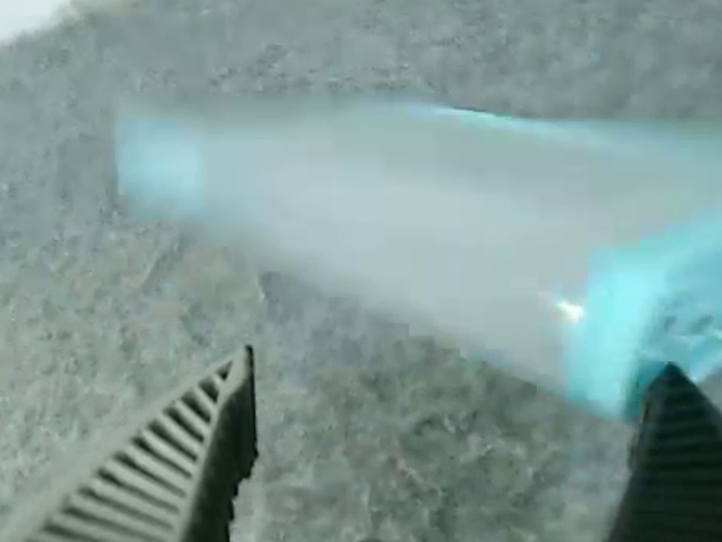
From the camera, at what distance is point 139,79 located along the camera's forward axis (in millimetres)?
349

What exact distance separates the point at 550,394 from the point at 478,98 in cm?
13.8

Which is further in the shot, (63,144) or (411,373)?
(63,144)

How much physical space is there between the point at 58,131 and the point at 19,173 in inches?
1.08

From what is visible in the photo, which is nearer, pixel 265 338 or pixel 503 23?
pixel 265 338

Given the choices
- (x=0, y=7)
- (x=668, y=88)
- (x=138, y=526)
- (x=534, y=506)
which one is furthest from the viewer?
(x=0, y=7)

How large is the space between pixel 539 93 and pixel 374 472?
7.00 inches

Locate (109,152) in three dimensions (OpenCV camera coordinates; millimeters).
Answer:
(-115, -54, 325)

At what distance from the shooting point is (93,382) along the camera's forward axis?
264 mm

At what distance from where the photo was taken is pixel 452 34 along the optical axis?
1.115 feet

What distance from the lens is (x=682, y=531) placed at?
0.267 ft

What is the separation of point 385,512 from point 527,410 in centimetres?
5.8

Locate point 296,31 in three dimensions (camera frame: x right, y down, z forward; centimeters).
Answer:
(-3.2, -11.9, 35.4)

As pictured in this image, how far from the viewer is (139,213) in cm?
30.4

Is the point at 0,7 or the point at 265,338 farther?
the point at 0,7

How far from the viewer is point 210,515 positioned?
0.094 m

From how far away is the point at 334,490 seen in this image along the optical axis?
23.7 centimetres

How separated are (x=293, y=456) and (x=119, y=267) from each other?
109 millimetres

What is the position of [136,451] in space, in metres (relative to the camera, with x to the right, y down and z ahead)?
(-0.030, 0.024, 0.097)

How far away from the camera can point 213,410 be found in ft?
0.347

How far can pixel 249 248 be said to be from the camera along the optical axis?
289 millimetres

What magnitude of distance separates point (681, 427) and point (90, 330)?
0.753 ft

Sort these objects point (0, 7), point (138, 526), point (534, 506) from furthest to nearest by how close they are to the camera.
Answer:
point (0, 7)
point (534, 506)
point (138, 526)
